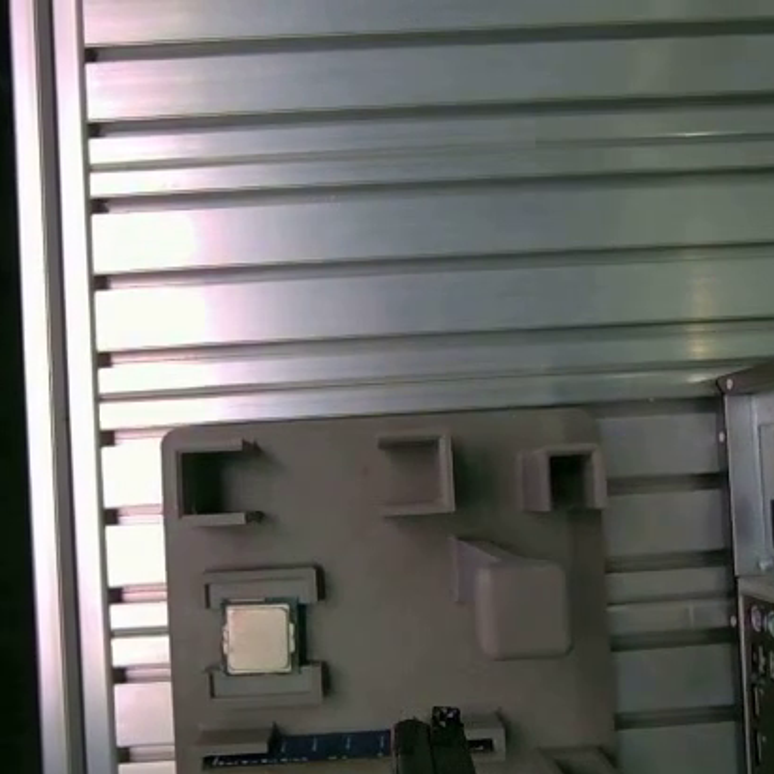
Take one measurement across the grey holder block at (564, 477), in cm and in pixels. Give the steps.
Physical size ≈ 4.2 cm
Edges: (518, 480), (603, 475)
Apparent size = √((603 - 518)² + (480 - 475)²) = 85 px
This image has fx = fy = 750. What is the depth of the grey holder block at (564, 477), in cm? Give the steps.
Distance = focal length × physical size / apparent size = 750 × 4.2 / 85 = 37.1 cm
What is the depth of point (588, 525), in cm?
37.7
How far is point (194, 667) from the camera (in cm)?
36.9
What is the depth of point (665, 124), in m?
0.390
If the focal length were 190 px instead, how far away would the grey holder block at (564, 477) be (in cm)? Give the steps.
Distance = focal length × physical size / apparent size = 190 × 4.2 / 85 = 9.4 cm
